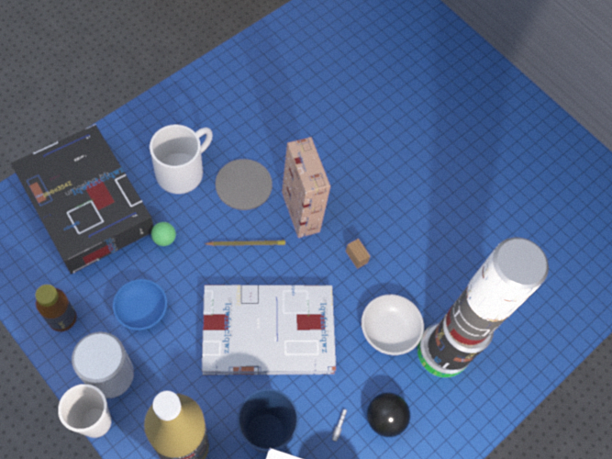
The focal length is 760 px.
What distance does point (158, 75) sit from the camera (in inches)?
91.69

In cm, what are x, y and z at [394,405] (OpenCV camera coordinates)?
(13.1, 26.1, 112.8)

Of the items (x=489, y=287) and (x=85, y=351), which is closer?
(x=489, y=287)

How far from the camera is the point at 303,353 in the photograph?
119.5 cm

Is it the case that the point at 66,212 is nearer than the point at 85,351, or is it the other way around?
the point at 85,351

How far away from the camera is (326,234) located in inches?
51.52

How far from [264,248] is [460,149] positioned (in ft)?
1.358

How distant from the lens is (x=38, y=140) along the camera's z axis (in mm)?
2201

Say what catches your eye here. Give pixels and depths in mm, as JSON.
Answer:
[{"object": "mug", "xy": [178, 152], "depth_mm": 1347}, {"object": "ball", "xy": [163, 233], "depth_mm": 1244}, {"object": "bowl", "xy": [139, 304], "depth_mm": 1226}]

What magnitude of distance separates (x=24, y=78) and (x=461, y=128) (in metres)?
1.457

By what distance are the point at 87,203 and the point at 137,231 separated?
0.300 feet

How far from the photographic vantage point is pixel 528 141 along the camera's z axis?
55.98 inches

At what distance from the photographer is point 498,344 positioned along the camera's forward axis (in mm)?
1250

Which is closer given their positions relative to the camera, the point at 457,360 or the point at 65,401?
the point at 65,401

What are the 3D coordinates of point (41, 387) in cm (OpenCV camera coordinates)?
(-66.6, 39.9, 190.8)

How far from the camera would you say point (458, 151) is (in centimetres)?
140.0

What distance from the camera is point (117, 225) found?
4.008 ft

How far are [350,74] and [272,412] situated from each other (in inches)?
26.01
